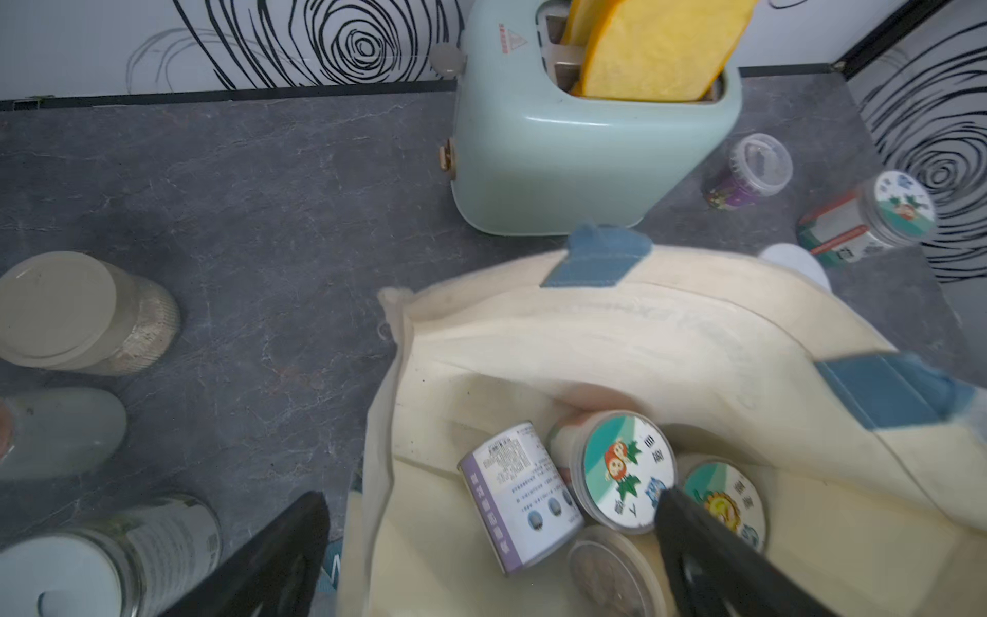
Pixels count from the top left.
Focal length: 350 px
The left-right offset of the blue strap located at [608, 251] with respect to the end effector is 5 centimetres right.
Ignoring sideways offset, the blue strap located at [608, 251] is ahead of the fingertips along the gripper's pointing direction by 7 centimetres.
